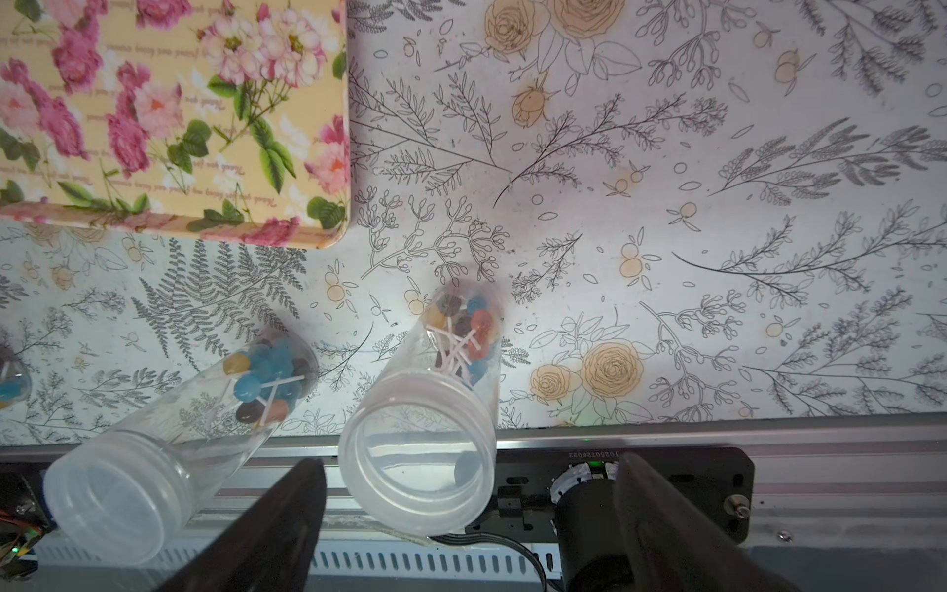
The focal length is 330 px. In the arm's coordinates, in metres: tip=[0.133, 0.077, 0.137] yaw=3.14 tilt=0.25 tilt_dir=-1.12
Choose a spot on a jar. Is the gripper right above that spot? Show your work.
Jar: at (435, 404)
Going straight down, the gripper lands at: (477, 425)
Gap right in the picture ≈ -0.016 m
Gap up in the picture ≈ 0.005 m
Picture right, in the arm's axes = (cos(yaw), sin(yaw)) = (cos(3.14), sin(3.14)) = (-1.000, 0.002)
Picture up, in the arm's axes = (-sin(yaw), cos(yaw)) = (-0.002, -1.000)
Move = gap right × picture right + gap up × picture up = -0.016 × (-1.000, 0.002) + 0.005 × (-0.002, -1.000) = (0.016, -0.005) m
Target = tip + move = (0.133, 0.077) + (0.016, -0.005) = (0.149, 0.072) m
Length of the move = √(0.016² + (-0.005)²) = 0.017 m
Lined up (within 0.02 m)? 0.017 < 0.02, so yes
